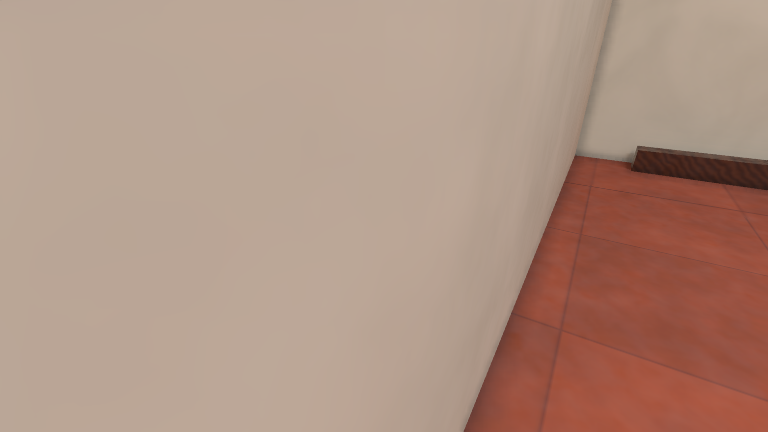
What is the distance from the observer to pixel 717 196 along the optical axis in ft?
3.617

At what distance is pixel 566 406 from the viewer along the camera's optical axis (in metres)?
0.471

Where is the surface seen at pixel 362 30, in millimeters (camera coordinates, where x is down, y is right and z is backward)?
(-49, -6, -93)

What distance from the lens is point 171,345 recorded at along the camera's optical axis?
2.59 inches

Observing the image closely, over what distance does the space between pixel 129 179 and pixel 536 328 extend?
2.130 ft

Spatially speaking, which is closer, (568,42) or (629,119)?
(568,42)

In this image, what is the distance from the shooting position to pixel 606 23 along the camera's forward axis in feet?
4.192

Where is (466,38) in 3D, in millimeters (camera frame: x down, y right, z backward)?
(-78, 36, -157)

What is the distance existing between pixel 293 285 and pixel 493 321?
41.0 cm

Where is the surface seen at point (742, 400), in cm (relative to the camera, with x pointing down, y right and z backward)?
(24.8, 48.2, -47.8)

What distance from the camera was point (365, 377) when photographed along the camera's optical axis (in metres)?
0.145

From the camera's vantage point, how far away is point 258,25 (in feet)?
0.218

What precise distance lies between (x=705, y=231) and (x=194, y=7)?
119.7 cm

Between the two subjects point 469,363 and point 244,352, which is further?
point 469,363

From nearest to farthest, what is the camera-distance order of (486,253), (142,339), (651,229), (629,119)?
(142,339), (486,253), (651,229), (629,119)

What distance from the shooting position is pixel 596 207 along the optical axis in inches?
40.62

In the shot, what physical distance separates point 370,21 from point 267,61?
3.9 centimetres

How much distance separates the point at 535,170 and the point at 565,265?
1.272 ft

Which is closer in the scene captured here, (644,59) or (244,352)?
(244,352)

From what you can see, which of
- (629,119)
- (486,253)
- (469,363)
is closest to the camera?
(486,253)

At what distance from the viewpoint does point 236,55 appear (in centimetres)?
6.4

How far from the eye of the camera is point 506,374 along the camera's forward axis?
1.693ft

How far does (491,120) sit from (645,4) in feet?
4.760
